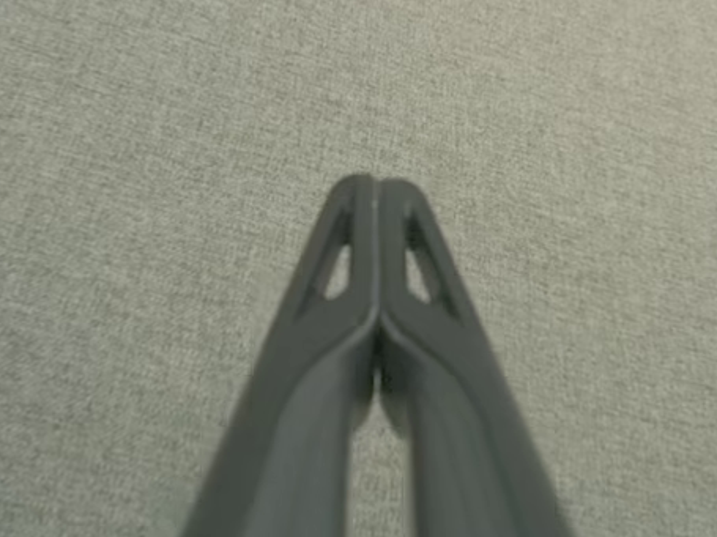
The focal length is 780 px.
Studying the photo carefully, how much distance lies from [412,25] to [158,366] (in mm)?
135

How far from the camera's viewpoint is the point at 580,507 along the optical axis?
179mm

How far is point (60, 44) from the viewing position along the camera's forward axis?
191 mm

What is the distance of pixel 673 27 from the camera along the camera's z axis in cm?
28.2

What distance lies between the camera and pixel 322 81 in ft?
0.695

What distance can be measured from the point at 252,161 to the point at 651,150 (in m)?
0.129

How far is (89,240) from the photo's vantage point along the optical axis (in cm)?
17.0

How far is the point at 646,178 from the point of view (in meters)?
0.232

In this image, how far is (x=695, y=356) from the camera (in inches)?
8.09

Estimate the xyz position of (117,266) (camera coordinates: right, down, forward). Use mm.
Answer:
(-53, -1, 170)

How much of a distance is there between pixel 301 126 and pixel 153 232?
51 millimetres

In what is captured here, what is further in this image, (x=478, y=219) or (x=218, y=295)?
(x=478, y=219)

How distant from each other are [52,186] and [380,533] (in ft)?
0.342

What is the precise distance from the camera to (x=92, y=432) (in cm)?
15.5

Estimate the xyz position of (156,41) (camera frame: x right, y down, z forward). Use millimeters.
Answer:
(-55, -62, 201)

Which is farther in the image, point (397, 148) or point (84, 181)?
point (397, 148)

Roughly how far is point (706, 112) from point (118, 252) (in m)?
0.200

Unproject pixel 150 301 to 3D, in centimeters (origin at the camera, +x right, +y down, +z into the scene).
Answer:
(-4.5, 0.7, 16.8)

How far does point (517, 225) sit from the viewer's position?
0.208 m

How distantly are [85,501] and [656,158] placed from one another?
18.7cm
